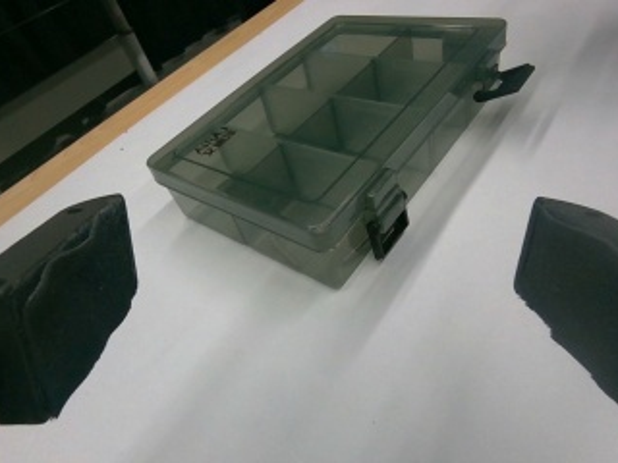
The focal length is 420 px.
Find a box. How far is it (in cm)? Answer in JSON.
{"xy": [296, 168], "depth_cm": 20.7}
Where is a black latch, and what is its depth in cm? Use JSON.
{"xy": [387, 218], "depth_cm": 19.4}
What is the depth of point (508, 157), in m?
0.24
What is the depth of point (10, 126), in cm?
147.8
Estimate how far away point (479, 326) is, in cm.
17.3
